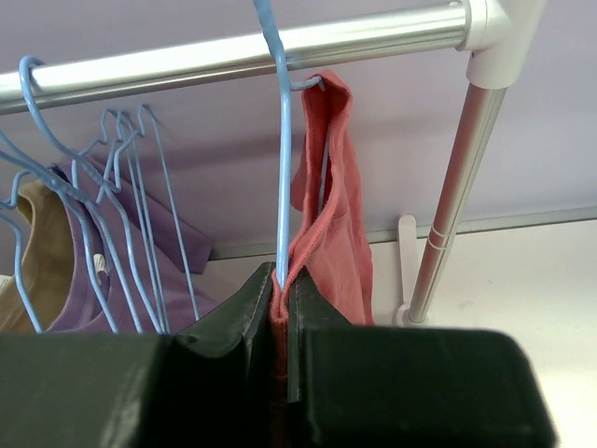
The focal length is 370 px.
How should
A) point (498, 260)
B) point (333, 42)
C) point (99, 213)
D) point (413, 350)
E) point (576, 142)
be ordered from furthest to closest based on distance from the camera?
point (498, 260), point (576, 142), point (99, 213), point (333, 42), point (413, 350)

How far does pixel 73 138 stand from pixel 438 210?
1.368ft

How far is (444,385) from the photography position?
3.2 cm

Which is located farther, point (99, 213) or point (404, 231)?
point (404, 231)

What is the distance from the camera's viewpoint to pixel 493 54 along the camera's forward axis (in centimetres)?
17.2

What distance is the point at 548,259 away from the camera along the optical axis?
22.89 inches

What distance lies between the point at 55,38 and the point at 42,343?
42.4cm

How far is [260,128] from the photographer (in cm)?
45.9

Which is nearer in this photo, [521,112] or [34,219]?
[34,219]

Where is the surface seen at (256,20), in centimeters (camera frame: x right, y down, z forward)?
(-3.7, -20.0, 34.6)

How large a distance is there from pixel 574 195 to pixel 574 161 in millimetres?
99

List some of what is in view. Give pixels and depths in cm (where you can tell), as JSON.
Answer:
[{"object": "rail", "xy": [233, 57], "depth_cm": 16.1}, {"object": "t-shirt", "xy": [328, 216]}, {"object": "hanger", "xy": [283, 149]}]

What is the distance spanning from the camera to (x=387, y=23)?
15.6 cm

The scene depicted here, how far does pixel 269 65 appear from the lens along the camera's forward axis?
0.164 metres

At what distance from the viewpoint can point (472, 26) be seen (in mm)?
157

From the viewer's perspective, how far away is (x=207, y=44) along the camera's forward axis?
0.159 m

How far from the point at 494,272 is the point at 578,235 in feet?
0.534

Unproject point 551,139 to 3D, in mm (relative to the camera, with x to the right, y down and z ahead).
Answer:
(357, -125, 501)
